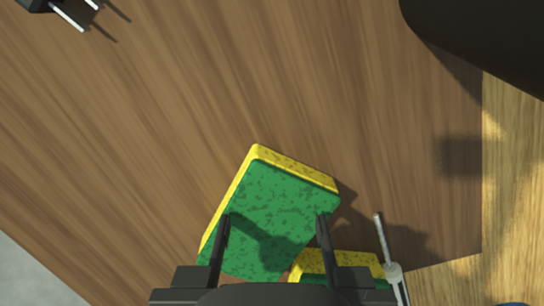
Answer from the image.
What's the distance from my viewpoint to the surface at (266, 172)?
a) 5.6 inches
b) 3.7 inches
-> a
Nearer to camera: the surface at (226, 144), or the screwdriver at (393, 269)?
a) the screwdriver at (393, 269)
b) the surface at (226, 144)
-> b
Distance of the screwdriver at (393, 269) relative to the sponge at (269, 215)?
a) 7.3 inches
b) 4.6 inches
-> b
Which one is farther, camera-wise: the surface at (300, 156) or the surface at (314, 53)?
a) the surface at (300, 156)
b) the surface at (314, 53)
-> a
